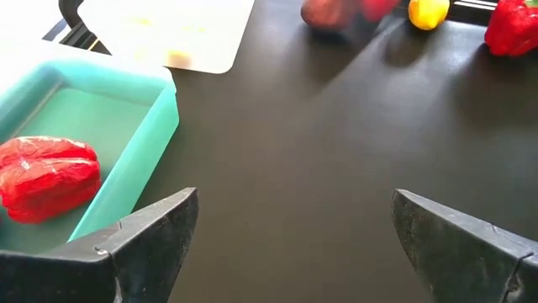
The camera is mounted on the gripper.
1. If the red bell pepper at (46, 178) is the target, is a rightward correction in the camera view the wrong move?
yes
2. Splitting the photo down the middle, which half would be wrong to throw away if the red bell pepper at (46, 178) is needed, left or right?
left
